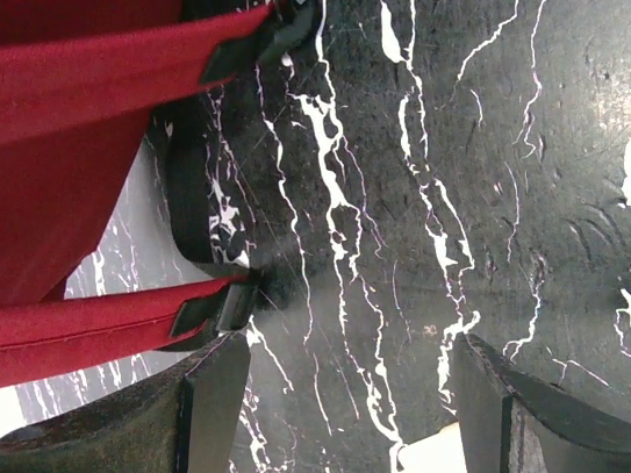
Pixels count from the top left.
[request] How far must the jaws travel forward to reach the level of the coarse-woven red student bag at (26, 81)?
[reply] 69 mm.
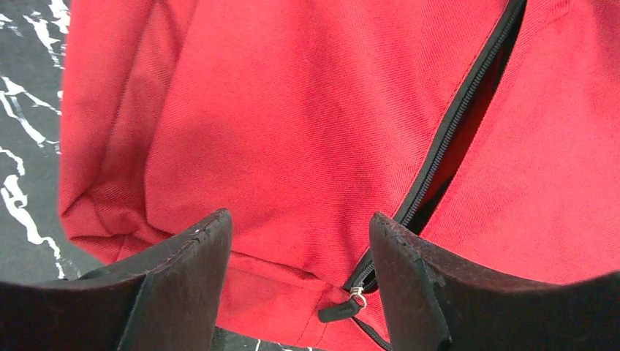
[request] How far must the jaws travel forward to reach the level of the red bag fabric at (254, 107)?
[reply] 62 mm.
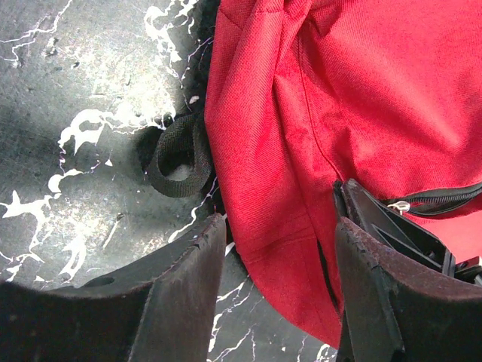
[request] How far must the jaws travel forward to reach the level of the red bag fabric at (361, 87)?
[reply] 99 mm.
